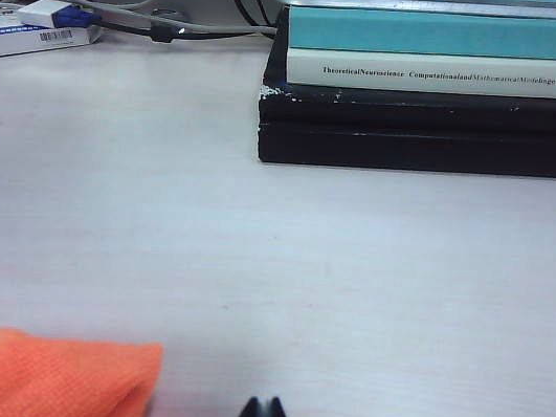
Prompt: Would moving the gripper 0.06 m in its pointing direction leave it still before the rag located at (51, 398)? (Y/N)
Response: N.

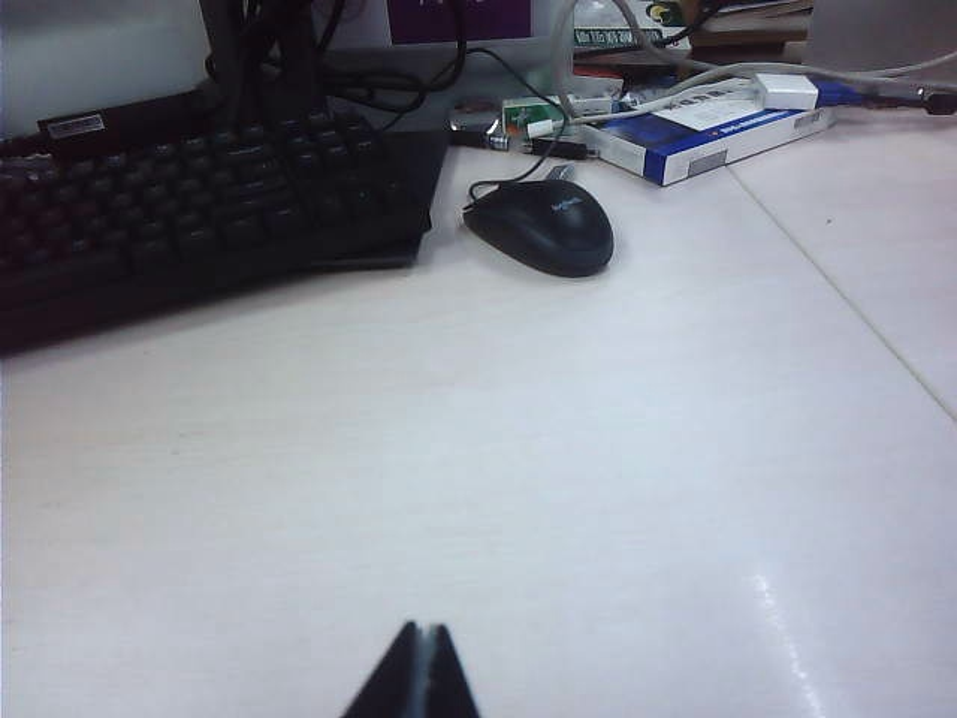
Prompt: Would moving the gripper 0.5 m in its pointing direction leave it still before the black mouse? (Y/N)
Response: N.

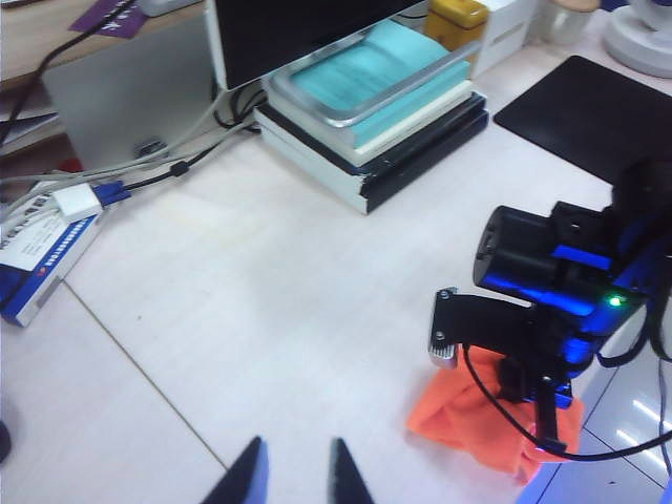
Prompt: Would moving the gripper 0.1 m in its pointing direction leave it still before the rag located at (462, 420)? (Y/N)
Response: Y.

